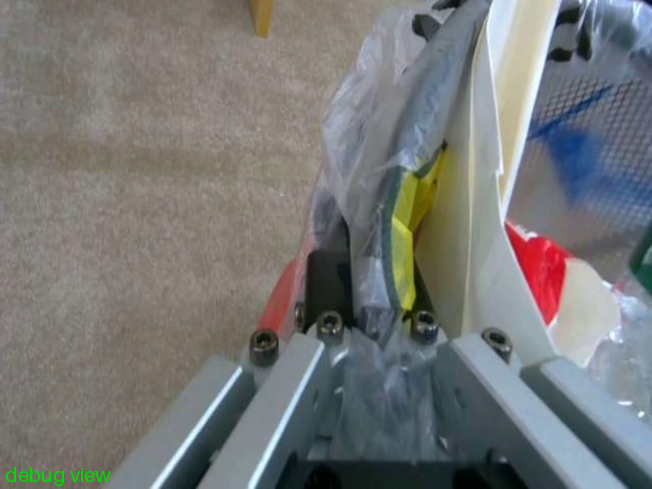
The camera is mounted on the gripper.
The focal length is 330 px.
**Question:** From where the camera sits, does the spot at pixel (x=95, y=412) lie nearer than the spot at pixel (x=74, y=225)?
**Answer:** Yes

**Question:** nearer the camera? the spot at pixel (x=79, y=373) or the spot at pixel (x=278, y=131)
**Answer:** Comparing the spot at pixel (x=79, y=373) and the spot at pixel (x=278, y=131), the smaller distance from the camera belongs to the spot at pixel (x=79, y=373).

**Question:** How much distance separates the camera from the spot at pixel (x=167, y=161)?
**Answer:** The depth of the spot at pixel (x=167, y=161) is 50.1 cm.

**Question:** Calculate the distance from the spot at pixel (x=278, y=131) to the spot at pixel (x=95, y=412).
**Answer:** Taking depth into account, the spot at pixel (x=278, y=131) and the spot at pixel (x=95, y=412) are 41.6 cm apart.

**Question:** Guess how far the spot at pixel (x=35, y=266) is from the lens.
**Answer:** The estimated depth of the spot at pixel (x=35, y=266) from the camera is 38.6 cm.

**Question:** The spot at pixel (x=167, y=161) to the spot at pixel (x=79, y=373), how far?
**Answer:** The straight-line distance between the spot at pixel (x=167, y=161) and the spot at pixel (x=79, y=373) is 24.7 cm.

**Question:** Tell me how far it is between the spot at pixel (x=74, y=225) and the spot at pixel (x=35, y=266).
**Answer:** The estimated distance from the spot at pixel (x=35, y=266) to the spot at pixel (x=74, y=225) is 5.4 cm.

